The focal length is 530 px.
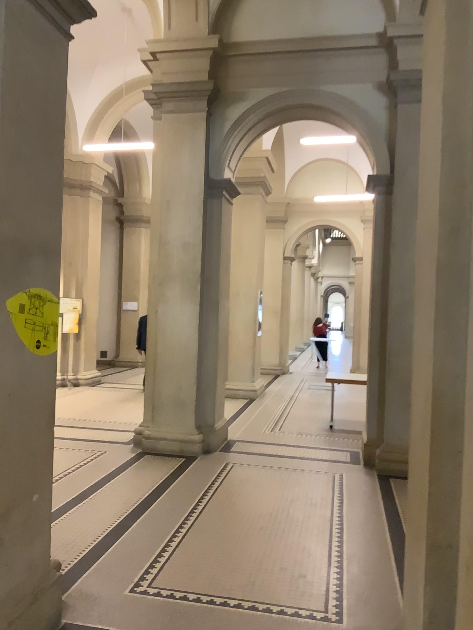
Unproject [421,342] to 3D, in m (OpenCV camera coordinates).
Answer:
(0.66, 0.12, 1.88)

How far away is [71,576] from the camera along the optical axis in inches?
126

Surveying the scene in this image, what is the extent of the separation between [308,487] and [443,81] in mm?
3951

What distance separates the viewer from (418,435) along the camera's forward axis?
1.89 metres

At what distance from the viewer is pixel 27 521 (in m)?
2.46

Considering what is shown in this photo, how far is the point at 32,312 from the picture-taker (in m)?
2.39

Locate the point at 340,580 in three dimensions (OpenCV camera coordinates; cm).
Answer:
(65, 170, 327)

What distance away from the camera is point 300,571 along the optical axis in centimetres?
336

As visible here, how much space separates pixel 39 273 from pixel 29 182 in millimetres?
413

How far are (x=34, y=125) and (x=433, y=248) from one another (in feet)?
5.99

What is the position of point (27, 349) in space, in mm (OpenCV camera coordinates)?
(-947, 188, 2389)

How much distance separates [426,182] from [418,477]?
1067 mm

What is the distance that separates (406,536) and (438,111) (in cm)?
165

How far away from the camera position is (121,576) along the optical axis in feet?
10.6

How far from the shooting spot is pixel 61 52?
2.59 metres

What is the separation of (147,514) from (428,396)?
301 centimetres

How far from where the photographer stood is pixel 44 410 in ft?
8.38

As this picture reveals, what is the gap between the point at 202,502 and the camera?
4.46m
